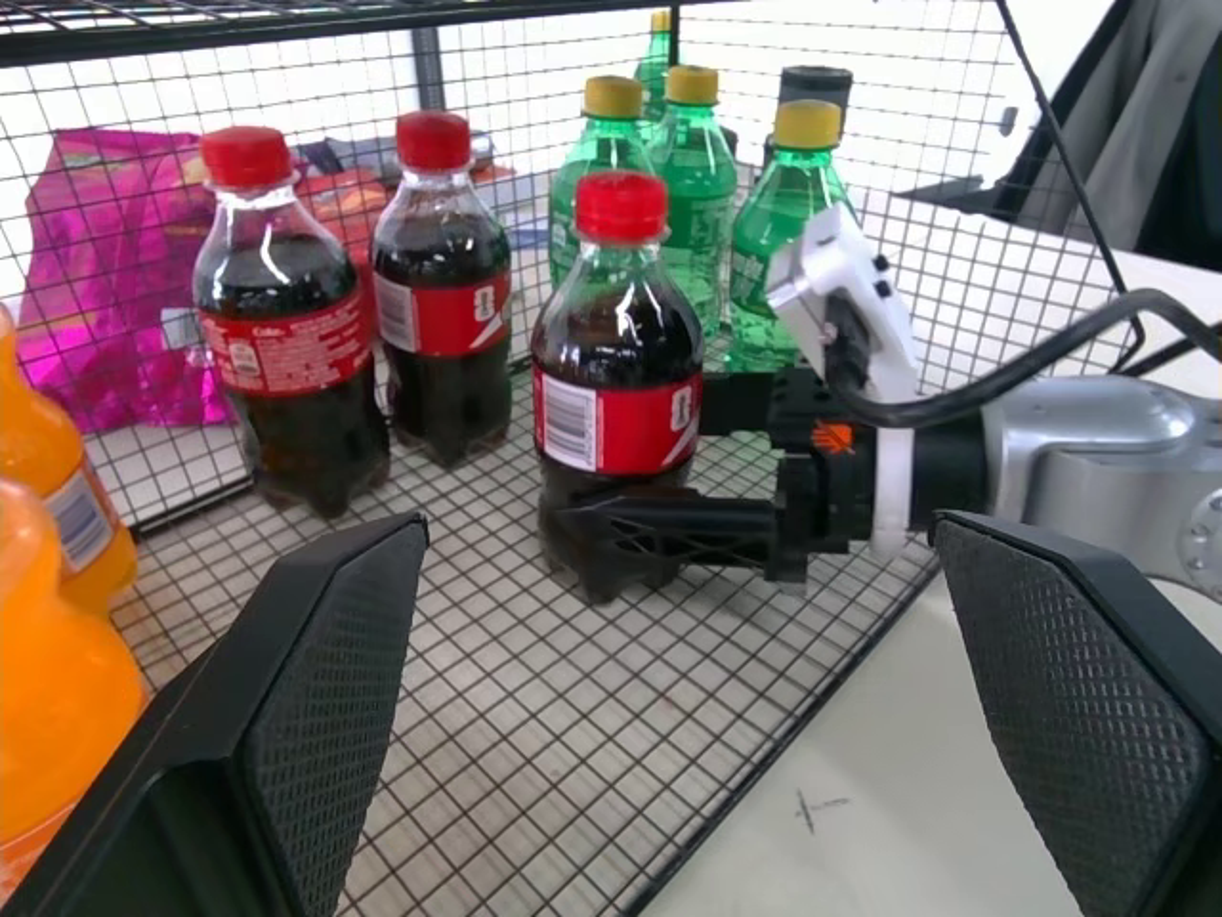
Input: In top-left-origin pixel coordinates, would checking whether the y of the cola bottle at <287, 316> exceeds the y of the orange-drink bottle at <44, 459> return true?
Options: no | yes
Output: no
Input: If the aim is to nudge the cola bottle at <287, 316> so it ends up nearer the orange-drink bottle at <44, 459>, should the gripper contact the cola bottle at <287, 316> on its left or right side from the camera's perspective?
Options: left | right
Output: right
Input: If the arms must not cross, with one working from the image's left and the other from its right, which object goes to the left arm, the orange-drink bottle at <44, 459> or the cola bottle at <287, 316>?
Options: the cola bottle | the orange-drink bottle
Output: the orange-drink bottle
